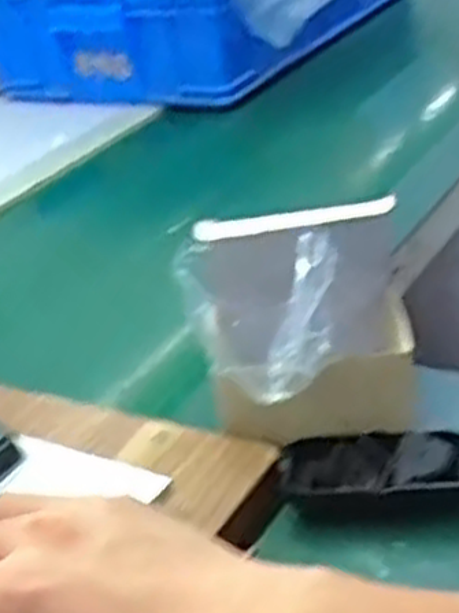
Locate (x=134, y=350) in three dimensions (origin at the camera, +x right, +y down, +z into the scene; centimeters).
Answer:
(-16.1, 7.7, 166.4)

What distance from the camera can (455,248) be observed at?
1332 millimetres

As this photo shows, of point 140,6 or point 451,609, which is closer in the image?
point 451,609

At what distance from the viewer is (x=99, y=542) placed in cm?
33.3

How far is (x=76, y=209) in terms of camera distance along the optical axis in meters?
1.455

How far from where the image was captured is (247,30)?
122.4cm

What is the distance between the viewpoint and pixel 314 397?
1.854 ft

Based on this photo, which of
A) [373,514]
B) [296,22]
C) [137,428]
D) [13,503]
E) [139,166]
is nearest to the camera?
[13,503]

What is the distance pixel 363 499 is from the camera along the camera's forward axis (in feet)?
1.735

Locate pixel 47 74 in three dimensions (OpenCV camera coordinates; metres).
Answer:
(-0.242, -0.304, 1.353)

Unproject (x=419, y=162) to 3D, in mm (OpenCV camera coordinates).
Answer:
(325, -241, 1687)

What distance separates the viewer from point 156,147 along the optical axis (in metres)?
1.317

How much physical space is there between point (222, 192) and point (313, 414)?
846 millimetres

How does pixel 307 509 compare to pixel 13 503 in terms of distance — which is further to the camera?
pixel 307 509

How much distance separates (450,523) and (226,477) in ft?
0.439

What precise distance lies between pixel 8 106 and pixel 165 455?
889 millimetres

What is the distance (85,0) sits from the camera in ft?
4.145

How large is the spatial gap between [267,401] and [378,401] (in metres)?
0.067

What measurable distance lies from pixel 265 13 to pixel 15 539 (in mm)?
977

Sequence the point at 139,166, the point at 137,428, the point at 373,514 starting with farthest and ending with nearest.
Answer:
the point at 139,166 → the point at 137,428 → the point at 373,514

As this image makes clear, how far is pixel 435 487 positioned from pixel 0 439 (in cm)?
24.1

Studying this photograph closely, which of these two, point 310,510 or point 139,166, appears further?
point 139,166

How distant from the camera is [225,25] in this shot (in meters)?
1.206
